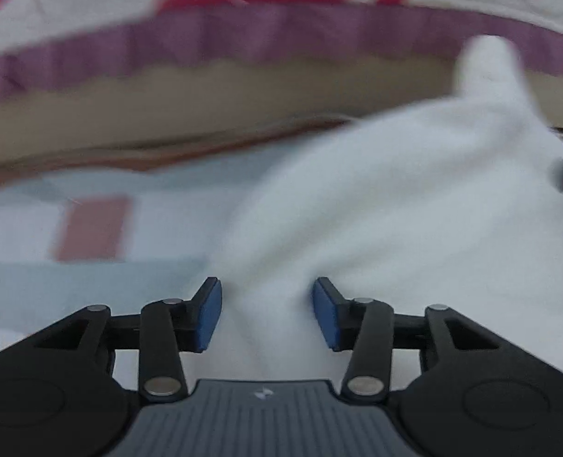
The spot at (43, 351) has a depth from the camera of 0.062 meters.
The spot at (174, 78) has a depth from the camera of 0.254 meters.
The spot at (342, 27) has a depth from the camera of 0.219 meters.
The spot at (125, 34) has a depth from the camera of 0.209 meters.
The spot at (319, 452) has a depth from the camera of 0.046 meters.
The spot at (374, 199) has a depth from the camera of 0.147 meters.
